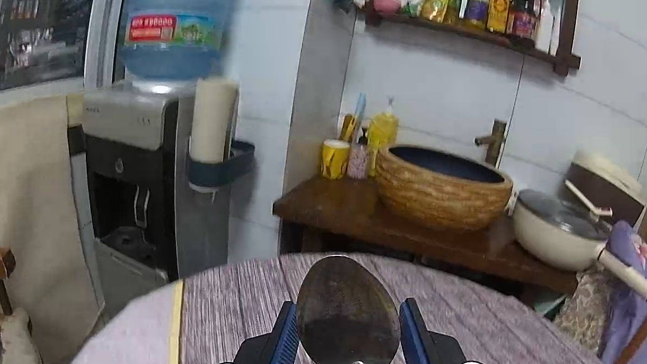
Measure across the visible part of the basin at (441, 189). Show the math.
True size ≈ 34.6 cm
Edges: (374, 171), (504, 210)
Size in pixels = √((504 − 374)² + (210 − 171)²) = 136 px
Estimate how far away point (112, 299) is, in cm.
80.7
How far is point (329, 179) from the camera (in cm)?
102.6
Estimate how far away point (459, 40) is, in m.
0.952
